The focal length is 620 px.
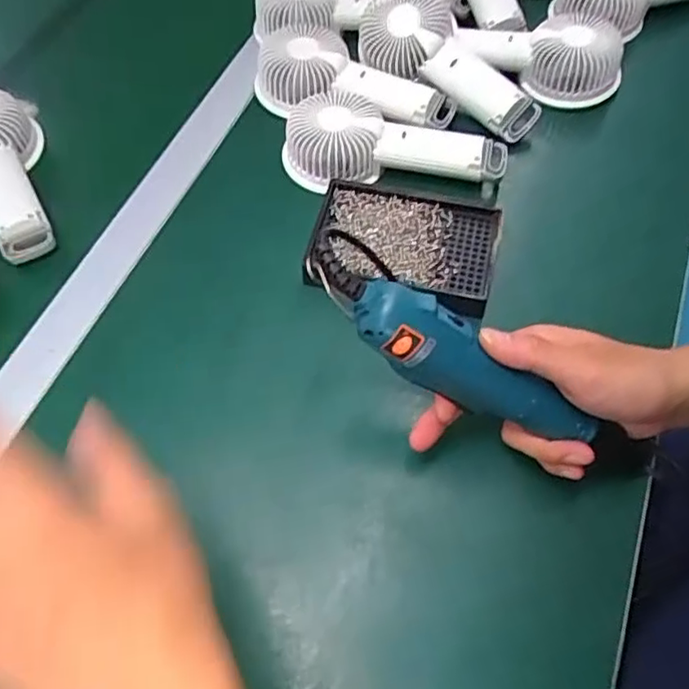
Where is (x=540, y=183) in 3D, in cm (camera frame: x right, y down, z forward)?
(17.3, -14.3, 55.3)

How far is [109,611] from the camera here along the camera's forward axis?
241 mm

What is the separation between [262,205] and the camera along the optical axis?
20.89 inches

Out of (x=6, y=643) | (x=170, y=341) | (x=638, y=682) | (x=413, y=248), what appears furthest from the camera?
(x=170, y=341)

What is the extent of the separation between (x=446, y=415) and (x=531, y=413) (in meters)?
0.048

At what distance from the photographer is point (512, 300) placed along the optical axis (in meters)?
0.523

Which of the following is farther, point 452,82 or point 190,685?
point 452,82

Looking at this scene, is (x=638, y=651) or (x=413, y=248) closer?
(x=638, y=651)

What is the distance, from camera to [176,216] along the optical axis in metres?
0.515

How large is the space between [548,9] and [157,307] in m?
0.486

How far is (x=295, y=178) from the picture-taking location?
52.3 cm

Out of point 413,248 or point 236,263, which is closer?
point 413,248

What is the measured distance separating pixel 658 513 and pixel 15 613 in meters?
0.352

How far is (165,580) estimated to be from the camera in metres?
0.251

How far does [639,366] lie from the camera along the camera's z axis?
339mm

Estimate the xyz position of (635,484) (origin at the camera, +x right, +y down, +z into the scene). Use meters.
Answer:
(0.185, 0.089, 0.397)

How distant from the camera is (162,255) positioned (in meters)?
0.501

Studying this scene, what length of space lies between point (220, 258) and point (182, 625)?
0.325 m

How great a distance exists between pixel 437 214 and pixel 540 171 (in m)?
0.134

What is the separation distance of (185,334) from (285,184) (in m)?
0.152

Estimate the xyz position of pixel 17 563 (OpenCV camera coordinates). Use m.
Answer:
(-0.124, 0.083, 0.237)

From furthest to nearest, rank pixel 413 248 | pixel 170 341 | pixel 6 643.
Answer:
pixel 170 341 > pixel 413 248 > pixel 6 643

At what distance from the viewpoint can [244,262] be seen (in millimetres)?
519
